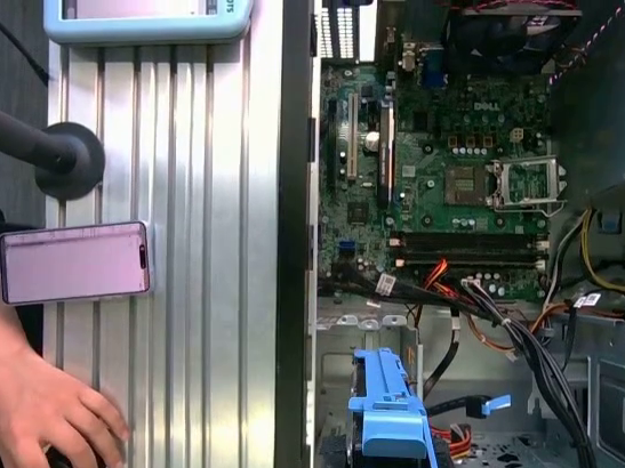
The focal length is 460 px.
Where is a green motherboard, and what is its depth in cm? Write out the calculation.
Position in the image: (439, 211)
Edge pixels: (427, 270), (439, 87)
Size in the image = sqrt((439 - 427)**2 + (270 - 87)**2) = 183 px
Physical size ~ 19.4 cm
Depth = focal length * physical size / size in the image = 460 * 19.4 / 183 = 48.8 cm
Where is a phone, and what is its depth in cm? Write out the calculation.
Position in the image: (101, 261)
Edge pixels: (71, 227), (77, 298)
Size in the image = sqrt((77 - 71)**2 + (298 - 227)**2) = 71 px
Physical size ~ 7.7 cm
Depth = focal length * physical size / size in the image = 460 * 7.7 / 71 = 49.9 cm
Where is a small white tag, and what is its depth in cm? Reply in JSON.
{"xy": [385, 284], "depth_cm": 39.4}
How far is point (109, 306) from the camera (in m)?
0.484
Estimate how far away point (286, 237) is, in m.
0.310
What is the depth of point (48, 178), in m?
0.482
